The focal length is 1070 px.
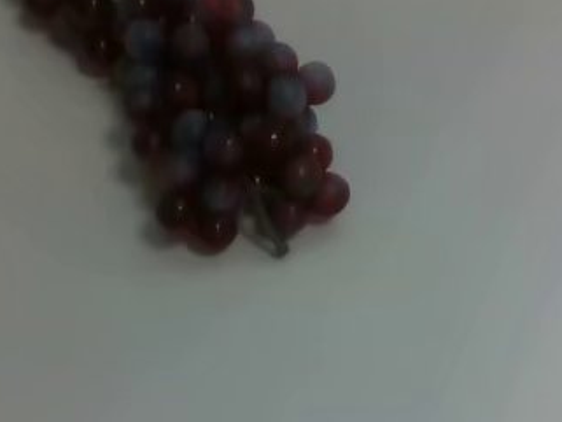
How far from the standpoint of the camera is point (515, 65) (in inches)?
20.07

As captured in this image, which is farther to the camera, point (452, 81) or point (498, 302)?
point (452, 81)

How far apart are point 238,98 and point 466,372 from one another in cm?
14.5

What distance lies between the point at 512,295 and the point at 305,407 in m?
0.097

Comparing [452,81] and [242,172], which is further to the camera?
[452,81]

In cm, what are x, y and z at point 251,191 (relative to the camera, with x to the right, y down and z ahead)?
(-1.2, -0.8, 43.9)

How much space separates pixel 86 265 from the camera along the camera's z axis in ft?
1.488

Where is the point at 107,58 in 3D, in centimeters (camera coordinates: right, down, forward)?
(-7.9, -6.9, 50.5)

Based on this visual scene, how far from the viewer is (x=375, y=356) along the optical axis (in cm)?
41.7

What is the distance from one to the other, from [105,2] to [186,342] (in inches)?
6.60

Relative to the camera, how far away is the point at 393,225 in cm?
45.7

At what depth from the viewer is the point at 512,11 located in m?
0.532

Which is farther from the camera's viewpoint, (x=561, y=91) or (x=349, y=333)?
(x=561, y=91)

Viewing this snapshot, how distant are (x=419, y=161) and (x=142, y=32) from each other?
0.429 ft

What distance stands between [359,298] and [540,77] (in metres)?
0.148

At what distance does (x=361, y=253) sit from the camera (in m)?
0.449

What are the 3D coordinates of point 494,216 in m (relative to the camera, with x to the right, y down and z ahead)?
(0.091, 0.002, 0.457)

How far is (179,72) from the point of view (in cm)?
46.0

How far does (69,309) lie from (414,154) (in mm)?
164

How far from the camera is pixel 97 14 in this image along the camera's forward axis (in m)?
0.499

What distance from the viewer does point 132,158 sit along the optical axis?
489 mm
